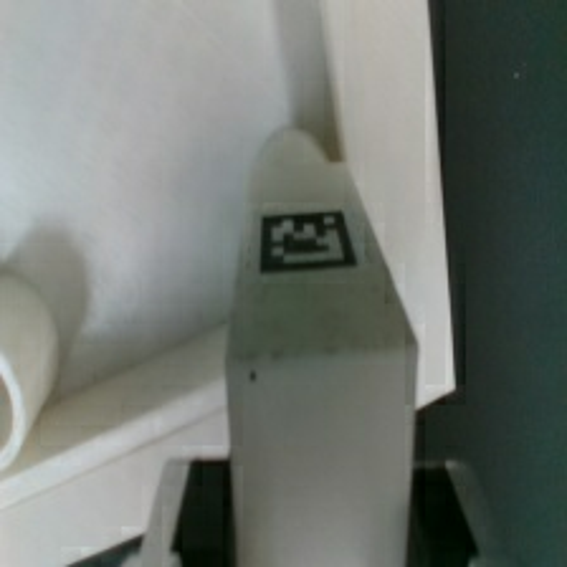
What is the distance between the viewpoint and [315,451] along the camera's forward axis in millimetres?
62

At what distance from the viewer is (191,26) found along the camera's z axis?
0.138 meters

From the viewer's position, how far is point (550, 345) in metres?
0.174

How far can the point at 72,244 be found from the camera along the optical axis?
0.153m

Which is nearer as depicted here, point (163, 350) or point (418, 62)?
point (418, 62)

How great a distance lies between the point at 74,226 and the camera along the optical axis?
0.152 m

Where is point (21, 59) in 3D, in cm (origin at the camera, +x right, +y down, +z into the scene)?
(-9.2, -4.3, 13.8)

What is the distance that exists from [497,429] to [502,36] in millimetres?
97

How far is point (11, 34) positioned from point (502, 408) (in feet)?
0.693

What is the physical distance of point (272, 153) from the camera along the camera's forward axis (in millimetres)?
140

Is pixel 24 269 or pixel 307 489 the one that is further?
pixel 24 269

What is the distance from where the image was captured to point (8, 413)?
147 mm

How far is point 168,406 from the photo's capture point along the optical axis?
143 millimetres

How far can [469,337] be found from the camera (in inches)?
6.73

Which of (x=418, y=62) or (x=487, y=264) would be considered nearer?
(x=418, y=62)

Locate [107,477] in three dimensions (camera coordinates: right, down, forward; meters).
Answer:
(-0.066, 0.041, 0.148)

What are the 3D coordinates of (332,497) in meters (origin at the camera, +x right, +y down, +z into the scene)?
(0.007, 0.020, 0.064)

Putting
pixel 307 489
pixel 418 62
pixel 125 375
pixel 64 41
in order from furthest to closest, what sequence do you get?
pixel 125 375, pixel 64 41, pixel 418 62, pixel 307 489

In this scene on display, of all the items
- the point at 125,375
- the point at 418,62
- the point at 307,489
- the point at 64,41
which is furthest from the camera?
the point at 125,375

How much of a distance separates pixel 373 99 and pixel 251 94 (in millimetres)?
46

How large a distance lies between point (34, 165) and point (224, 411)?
0.281 feet

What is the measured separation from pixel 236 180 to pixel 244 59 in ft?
0.082

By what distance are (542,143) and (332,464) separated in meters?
0.136
